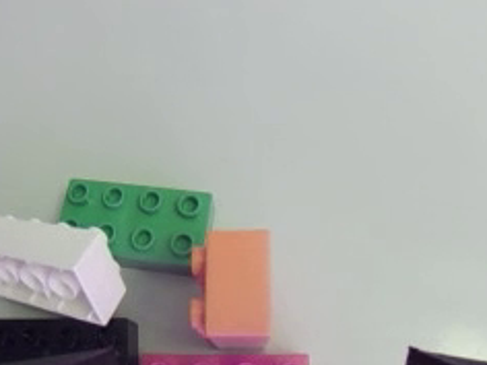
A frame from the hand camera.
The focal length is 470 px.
How far off is the green brick at (151,219) from whoever took this picture, in cm? Round it.
18 centimeters

Quick check: width of the orange brick at (230,262), in cm? Round it.
2 centimeters

What is the longest measurement of the orange brick at (230,262), in cm? Round it.
3 centimeters

How far away does the orange brick at (230,262) sit from the point where this was shot, in cm? Round it.
13 centimeters

